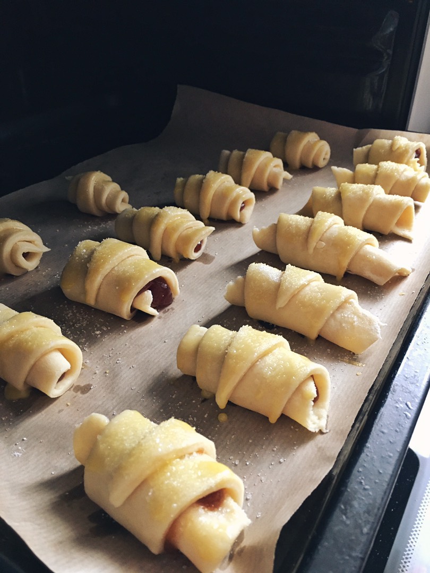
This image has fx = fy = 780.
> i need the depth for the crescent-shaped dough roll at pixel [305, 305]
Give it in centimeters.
42.7 centimetres.
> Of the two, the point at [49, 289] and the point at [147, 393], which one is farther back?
The point at [49, 289].
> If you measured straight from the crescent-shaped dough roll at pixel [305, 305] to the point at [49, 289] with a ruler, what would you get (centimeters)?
16.4 centimetres.
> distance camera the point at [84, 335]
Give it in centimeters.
44.4 centimetres.
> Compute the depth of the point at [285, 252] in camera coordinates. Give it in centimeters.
49.7 centimetres.
